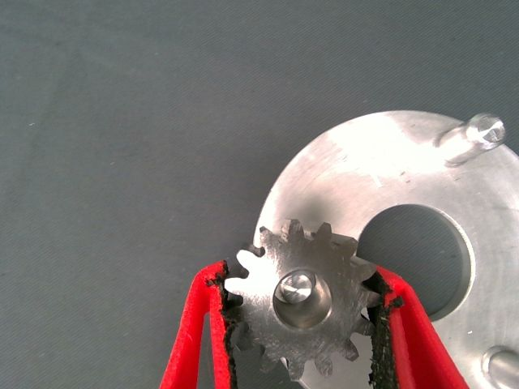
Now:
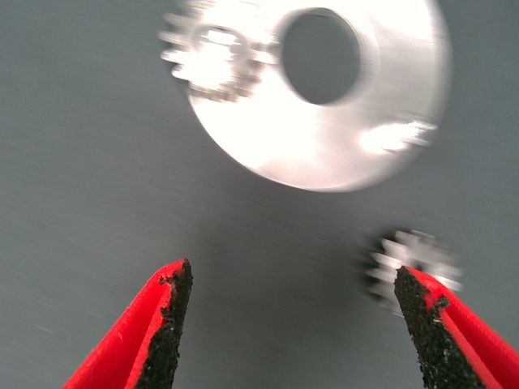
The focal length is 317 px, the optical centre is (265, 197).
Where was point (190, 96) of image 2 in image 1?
hidden
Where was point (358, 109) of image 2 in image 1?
[474, 330]
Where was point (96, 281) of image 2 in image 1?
out of view
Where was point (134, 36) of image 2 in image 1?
[204, 259]
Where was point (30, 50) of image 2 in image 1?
[100, 284]
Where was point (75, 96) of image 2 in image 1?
[143, 333]
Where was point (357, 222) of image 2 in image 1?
out of view
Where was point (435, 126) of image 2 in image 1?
out of view
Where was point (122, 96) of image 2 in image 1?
hidden
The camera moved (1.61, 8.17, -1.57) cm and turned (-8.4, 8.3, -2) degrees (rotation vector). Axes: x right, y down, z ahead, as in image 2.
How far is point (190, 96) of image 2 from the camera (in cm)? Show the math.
Match in image 1: hidden, so can't triangulate
Estimated depth ≈ 14.6 cm
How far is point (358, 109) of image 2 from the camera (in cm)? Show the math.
Match in image 1: (474, 330)
Lens distortion: small
Corrected for the turn = (474, 330) rotated by (8.4, -8.3, 2) degrees = (402, 276)
Shift in y = 276 - 109 = 167 px
Pixels from centre = 276 - 197 = 79 px
Depth = (focal length · move down - pixels from centre · move ahead) / shift = (317 · 8.17 - 79 · (-1.57)) / 167 = (2589.89 - (-124.03)) / 167 = 2713.92 / 167 = 16.3 cm
